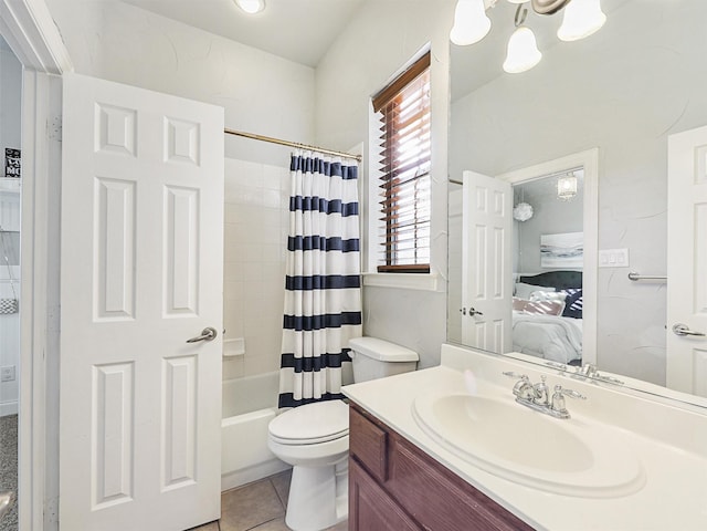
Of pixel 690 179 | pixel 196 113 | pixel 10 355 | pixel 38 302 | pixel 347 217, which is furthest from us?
pixel 10 355

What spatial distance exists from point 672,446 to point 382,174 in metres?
1.61

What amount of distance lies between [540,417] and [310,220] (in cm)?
137

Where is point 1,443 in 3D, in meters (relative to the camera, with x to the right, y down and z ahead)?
(-2.17, 1.09, 1.92)

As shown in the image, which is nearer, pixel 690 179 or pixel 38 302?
pixel 690 179

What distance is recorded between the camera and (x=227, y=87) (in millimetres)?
2209

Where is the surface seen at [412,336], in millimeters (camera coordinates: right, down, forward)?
(297, 358, 1566)

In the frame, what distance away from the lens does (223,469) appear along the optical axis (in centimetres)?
167

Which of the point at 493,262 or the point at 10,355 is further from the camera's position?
the point at 10,355

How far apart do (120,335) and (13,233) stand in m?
1.74

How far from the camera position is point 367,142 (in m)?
1.89

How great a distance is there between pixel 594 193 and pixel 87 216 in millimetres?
1784

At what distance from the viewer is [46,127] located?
3.95 ft

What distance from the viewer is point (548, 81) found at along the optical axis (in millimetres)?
995

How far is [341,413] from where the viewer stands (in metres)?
1.57

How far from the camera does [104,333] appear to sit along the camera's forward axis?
128cm

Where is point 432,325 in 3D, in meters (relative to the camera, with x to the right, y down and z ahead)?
(0.37, 0.28, 1.44)

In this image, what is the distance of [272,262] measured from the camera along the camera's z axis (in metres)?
2.33

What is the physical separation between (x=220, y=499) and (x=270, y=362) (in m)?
0.89

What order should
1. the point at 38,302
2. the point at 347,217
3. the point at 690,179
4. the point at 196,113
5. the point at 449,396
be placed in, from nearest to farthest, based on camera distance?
the point at 690,179 → the point at 449,396 → the point at 38,302 → the point at 196,113 → the point at 347,217

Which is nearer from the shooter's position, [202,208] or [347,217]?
[202,208]

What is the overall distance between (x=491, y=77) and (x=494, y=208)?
1.62 feet

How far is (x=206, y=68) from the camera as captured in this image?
214cm
